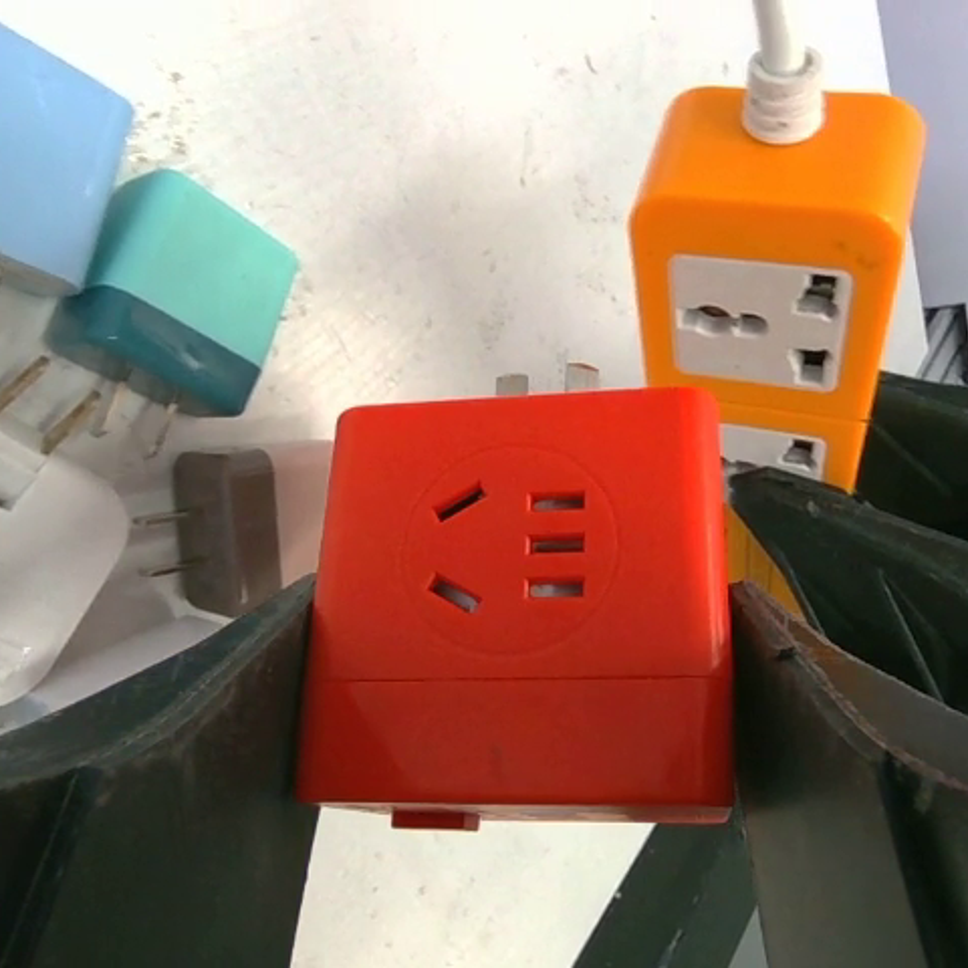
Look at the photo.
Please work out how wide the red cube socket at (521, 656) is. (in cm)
Close to 5.7 cm.
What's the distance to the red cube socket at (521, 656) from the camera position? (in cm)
About 11.5 cm.
